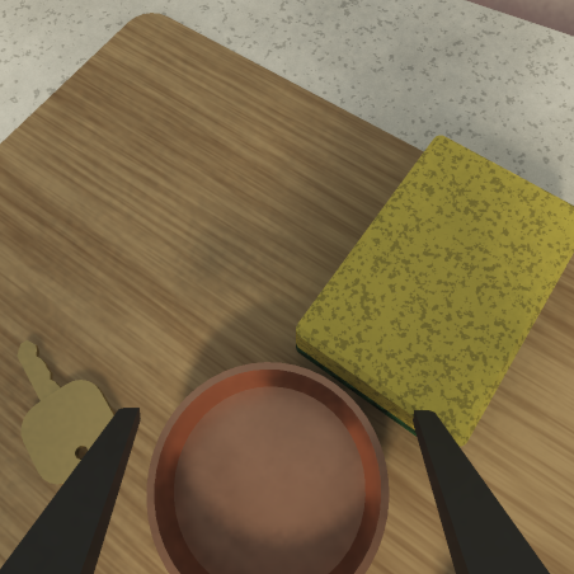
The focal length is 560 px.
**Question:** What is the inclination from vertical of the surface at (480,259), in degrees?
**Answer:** 90°

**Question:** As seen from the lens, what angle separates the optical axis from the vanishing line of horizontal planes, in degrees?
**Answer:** 70°

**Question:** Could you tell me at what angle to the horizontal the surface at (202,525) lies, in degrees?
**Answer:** 0°

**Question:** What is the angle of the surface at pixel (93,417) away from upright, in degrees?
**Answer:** 90°

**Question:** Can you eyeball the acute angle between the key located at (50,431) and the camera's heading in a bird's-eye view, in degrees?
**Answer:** 34°

